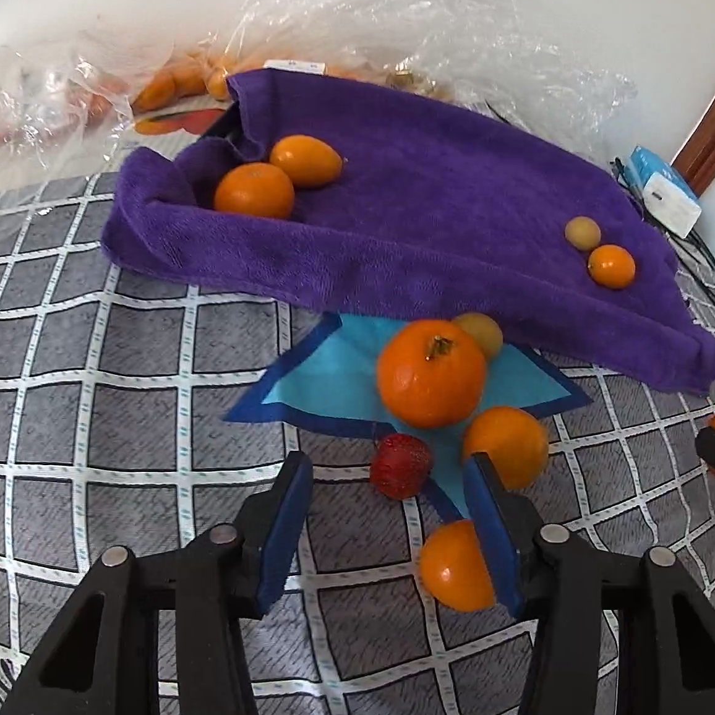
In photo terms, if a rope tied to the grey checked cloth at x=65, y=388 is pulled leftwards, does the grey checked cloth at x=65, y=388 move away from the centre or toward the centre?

Away from the centre

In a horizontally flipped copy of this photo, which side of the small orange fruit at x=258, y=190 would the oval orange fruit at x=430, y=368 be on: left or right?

Left

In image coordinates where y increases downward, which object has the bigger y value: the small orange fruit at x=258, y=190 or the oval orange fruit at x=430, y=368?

The oval orange fruit

